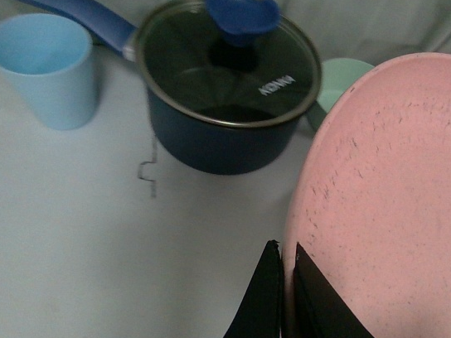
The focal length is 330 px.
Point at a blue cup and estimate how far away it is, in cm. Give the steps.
Position in the image: (43, 65)
Opposite edges: (18, 92), (89, 36)
Size in the image = √((89 − 18)² + (92 − 36)²) = 90 px
Physical size ≈ 7.6 cm
Depth = focal length × physical size / size in the image = 330 × 7.6 / 90 = 27.9 cm
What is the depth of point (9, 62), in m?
0.275
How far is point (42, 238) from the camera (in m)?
0.271
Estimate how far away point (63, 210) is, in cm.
28.7
